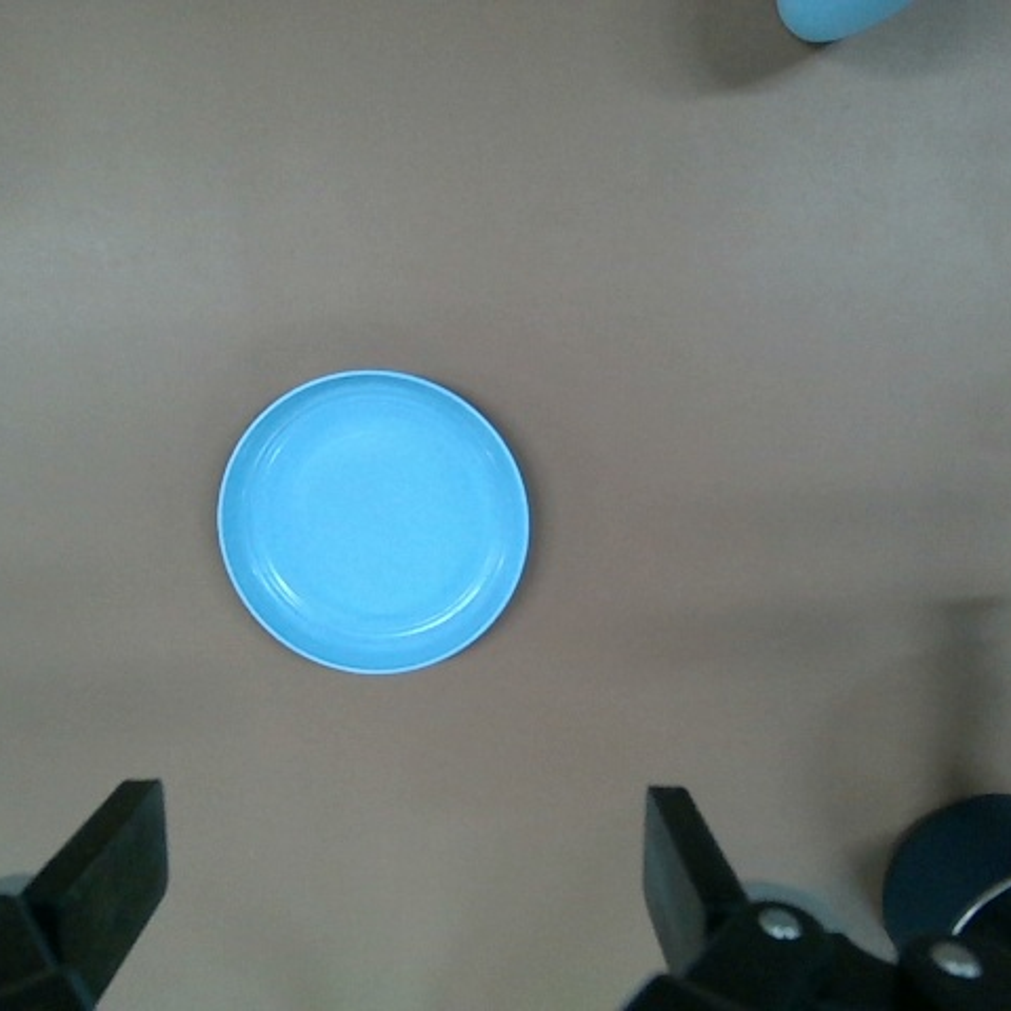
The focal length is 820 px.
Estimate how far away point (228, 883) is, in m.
0.60
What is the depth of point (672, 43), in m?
0.49
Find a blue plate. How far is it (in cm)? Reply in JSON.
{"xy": [373, 525], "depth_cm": 54.3}
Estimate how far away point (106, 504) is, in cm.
54.9
